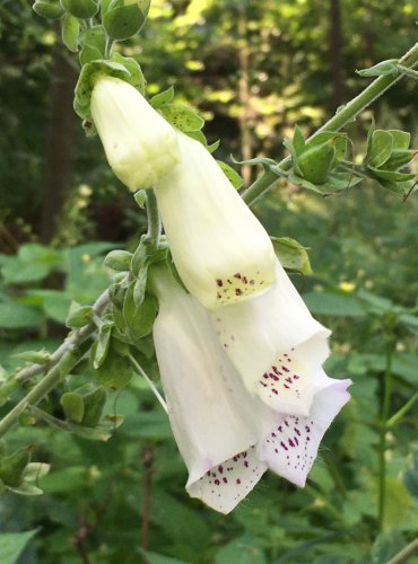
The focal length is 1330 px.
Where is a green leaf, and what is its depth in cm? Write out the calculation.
Pixel: (333, 305)
Edges: (303, 298), (364, 310)
Size in pixels = √((364 − 303)² + (310 − 298)²) = 62 px
Real size ≈ 4.1 cm
Depth = focal length × real size ÷ size in pixels = 1330 × 4.1 ÷ 62 = 88.0 cm
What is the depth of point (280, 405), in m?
0.49
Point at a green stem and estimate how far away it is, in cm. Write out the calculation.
Pixel: (384, 429)
Edges: (380, 528), (389, 341)
Size in pixels = √((389 − 380)² + (528 − 341)²) = 187 px
Real size ≈ 11.6 cm
Depth = focal length × real size ÷ size in pixels = 1330 × 11.6 ÷ 187 = 82.5 cm
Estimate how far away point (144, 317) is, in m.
0.52
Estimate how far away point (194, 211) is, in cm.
47.7
